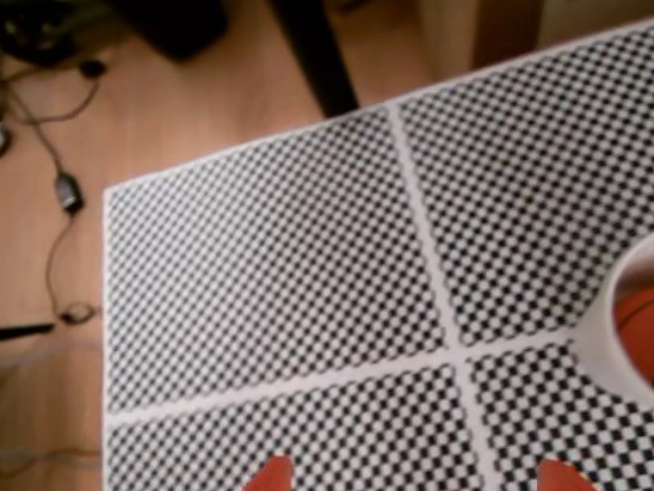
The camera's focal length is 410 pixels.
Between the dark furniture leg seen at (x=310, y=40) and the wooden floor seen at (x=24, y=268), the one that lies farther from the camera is the wooden floor.
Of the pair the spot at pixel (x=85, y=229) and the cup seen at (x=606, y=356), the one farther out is the spot at pixel (x=85, y=229).
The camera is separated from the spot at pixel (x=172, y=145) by 106.8 centimeters.
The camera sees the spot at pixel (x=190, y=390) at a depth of 31.8 centimeters.
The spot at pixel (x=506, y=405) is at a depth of 26.1 centimeters.
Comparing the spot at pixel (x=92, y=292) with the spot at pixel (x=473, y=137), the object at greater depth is the spot at pixel (x=92, y=292).
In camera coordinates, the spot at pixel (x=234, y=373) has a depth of 31.3 centimeters.
